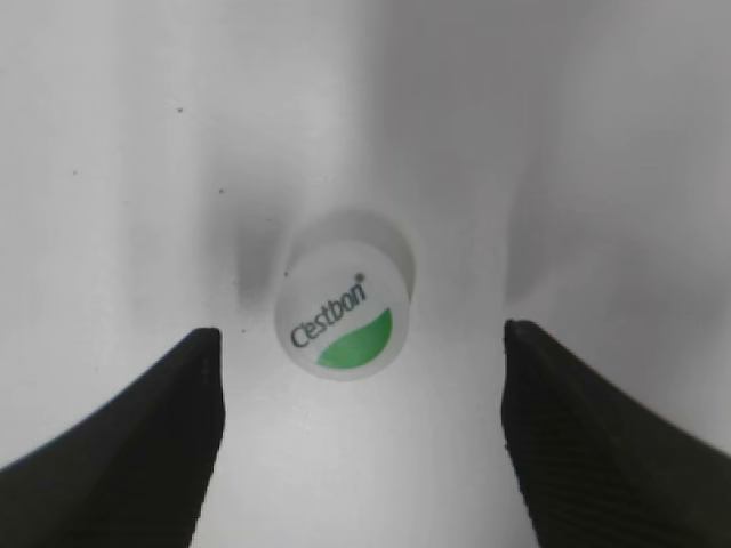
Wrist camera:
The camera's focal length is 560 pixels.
[request] Lining up with the cap seen at x=344, y=309 — what's the left/right and up/down move for the gripper?
[reply] 0.1 inches left, 0.5 inches up.
